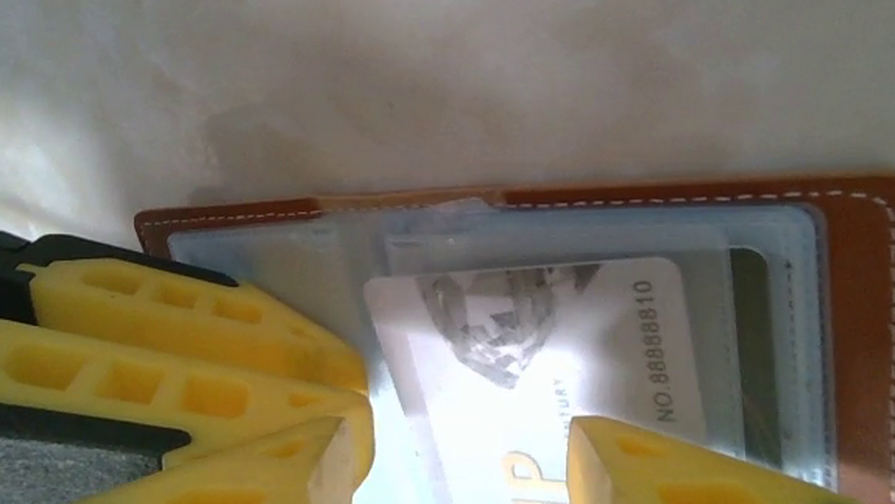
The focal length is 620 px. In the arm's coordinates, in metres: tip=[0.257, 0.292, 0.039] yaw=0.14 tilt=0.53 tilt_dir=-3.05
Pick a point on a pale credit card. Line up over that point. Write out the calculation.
Pale credit card: pixel (582, 333)
Spot straight below the gripper: (508, 383)
Gap right in the picture ≈ 0.012 m
Gap up in the picture ≈ 0.013 m
Picture right, in the arm's axes = (cos(yaw), sin(yaw)) = (cos(0.14), sin(0.14)) = (0.990, 0.140)
Picture up, in the arm's axes = (-sin(yaw), cos(yaw)) = (-0.140, 0.990)
Move = gap right × picture right + gap up × picture up = 0.012 × (0.990, 0.140) + 0.013 × (-0.140, 0.990) = (0.010, 0.015) m
Target = tip + move = (0.257, 0.292) + (0.010, 0.015) = (0.267, 0.307) m
Length of the move = √(0.010² + 0.015²) = 0.018 m
Lined up before moving (within 0.02 m)? 0.018 < 0.02, so yes
